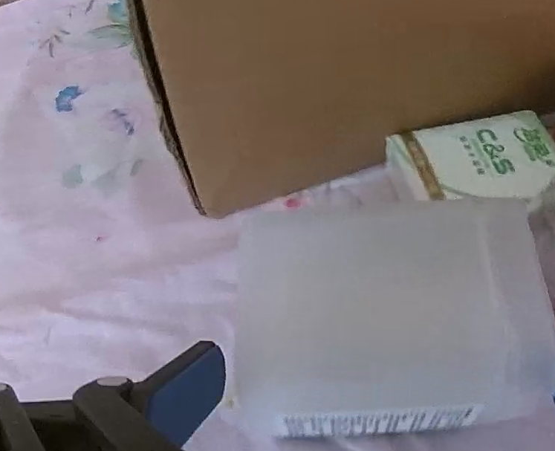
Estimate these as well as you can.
### I need to know: is point [307, 153] over 10 cm from the camera? Return a boolean.
true

### Find which of point [441, 0] and point [357, 331] lies farther from the camera.
point [441, 0]

### How much distance separates the camera from point [333, 399]?
11.9 cm

